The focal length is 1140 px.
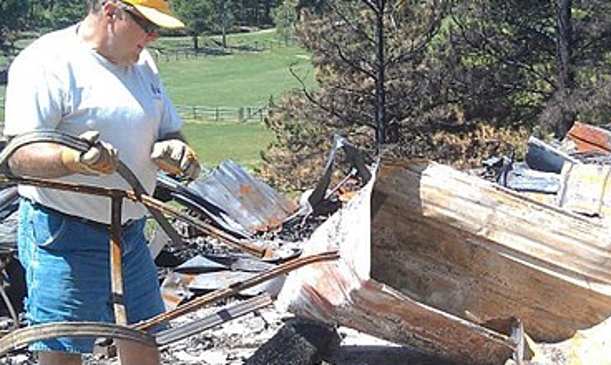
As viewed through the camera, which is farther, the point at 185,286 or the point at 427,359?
the point at 185,286

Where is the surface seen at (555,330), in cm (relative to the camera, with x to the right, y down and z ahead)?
(106, 63, 474)

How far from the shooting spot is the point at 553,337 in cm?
475

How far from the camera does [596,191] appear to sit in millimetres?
6027

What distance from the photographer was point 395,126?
2042 centimetres

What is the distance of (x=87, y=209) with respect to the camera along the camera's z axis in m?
3.49

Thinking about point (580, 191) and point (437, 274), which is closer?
point (437, 274)

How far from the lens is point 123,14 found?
3.44 metres

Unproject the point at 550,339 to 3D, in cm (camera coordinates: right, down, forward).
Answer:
(104, 67, 475)

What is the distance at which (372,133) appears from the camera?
21.0 meters

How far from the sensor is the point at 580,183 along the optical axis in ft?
20.1

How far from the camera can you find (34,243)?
3.51m

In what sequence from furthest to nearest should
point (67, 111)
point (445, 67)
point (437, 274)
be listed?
point (445, 67) > point (437, 274) > point (67, 111)

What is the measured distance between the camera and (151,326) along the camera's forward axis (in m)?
3.49

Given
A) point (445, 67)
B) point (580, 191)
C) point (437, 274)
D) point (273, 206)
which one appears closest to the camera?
point (437, 274)

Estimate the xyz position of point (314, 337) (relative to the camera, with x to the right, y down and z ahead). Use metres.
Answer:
(0.04, 0.67, 4.96)

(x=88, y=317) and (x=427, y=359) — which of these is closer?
(x=88, y=317)

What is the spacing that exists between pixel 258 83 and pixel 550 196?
50861mm

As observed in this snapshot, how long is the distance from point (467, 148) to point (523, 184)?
41.7ft

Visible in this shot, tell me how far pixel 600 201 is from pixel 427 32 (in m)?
15.6

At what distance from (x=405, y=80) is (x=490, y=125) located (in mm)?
1731

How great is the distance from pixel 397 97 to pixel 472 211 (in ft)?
51.6

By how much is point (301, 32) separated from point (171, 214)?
17.4 metres
